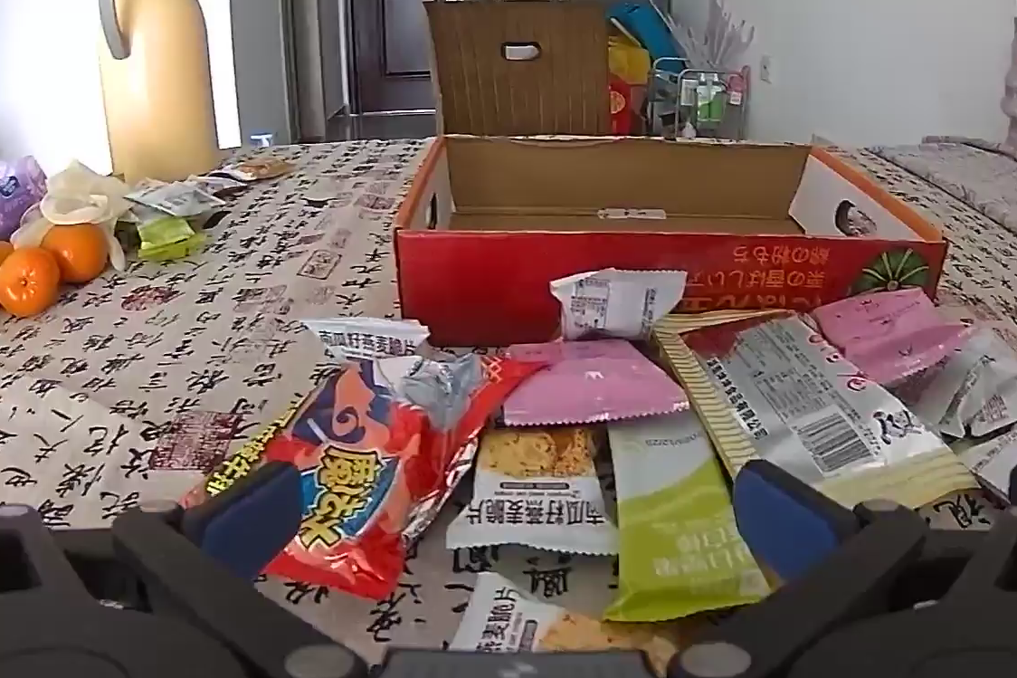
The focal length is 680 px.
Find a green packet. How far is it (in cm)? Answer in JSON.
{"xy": [686, 562], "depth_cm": 20.3}
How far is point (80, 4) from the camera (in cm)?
234.0
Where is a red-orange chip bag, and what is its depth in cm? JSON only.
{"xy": [379, 447], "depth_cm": 25.3}
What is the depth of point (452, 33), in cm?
126.7
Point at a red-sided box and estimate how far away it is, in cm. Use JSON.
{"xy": [756, 247], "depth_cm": 34.5}
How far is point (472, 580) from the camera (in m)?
0.227
